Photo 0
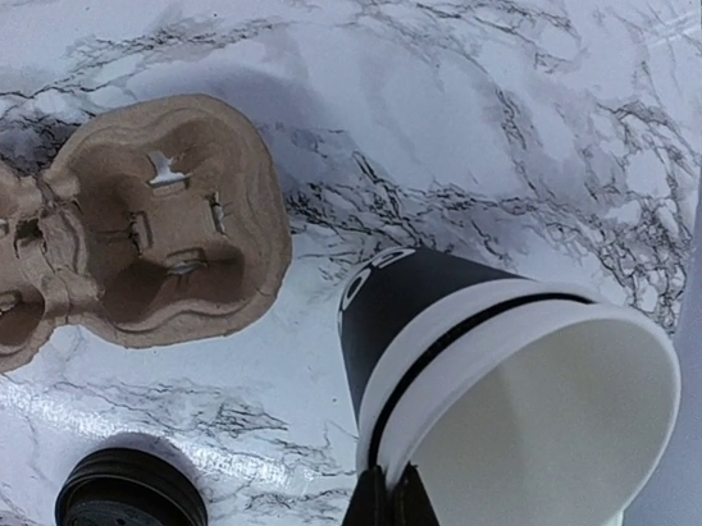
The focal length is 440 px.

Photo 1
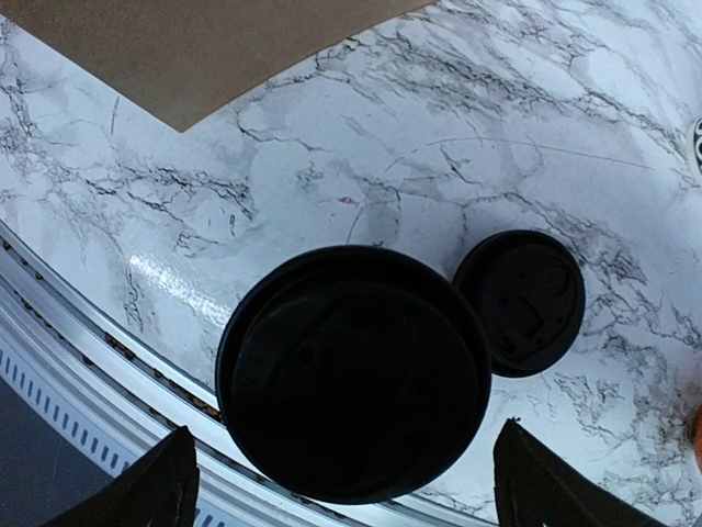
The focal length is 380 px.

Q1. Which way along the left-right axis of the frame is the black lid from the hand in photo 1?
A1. right

